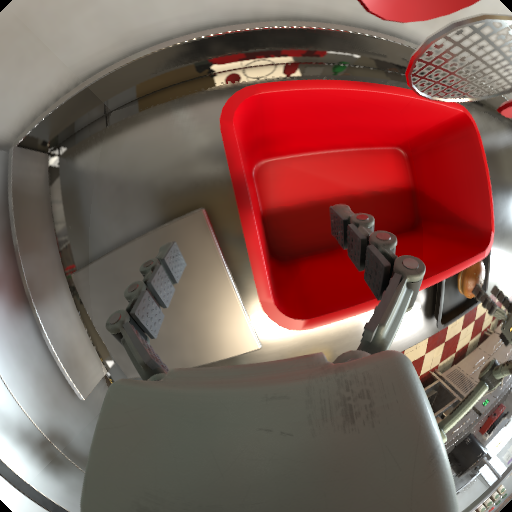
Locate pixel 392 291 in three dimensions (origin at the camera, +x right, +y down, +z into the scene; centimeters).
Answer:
(5.0, 1.3, 6.7)

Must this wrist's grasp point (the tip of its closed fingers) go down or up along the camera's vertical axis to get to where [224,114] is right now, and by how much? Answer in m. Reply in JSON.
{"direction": "up", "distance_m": 0.099}

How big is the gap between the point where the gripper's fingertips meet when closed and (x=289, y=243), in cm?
18.9

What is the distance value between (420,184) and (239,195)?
0.360 m

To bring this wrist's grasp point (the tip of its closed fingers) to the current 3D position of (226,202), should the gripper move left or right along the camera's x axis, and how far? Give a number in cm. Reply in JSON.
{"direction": "left", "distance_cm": 4.3}

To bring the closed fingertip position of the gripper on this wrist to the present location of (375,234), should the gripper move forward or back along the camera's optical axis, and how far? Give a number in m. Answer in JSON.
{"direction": "back", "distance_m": 0.052}

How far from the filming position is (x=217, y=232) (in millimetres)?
326

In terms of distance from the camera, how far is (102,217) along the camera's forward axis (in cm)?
31.2

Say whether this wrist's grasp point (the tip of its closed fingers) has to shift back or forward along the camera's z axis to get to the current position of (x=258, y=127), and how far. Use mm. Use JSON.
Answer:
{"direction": "forward", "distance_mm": 50}

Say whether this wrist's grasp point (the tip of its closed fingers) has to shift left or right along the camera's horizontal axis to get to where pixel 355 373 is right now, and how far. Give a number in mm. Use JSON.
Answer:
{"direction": "right", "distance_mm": 22}

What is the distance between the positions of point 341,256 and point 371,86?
0.753ft

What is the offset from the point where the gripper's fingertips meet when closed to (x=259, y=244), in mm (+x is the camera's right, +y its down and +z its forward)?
(5, 4, 12)

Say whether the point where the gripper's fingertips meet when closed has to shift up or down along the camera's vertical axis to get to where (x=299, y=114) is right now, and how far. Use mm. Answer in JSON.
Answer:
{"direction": "up", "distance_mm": 133}

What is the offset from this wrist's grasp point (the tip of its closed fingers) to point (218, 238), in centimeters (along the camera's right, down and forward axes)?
(-5.6, -1.4, 17.9)

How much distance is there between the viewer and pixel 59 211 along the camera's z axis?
30.3cm

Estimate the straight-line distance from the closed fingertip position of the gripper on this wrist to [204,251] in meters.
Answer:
0.184

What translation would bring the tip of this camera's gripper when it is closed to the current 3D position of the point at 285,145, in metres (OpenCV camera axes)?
(0.043, -0.140, 0.117)

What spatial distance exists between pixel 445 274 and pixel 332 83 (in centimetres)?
23.1

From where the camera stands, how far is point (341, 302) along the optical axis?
0.184m

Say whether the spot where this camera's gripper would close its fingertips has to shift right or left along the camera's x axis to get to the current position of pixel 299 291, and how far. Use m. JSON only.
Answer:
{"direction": "right", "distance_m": 0.049}
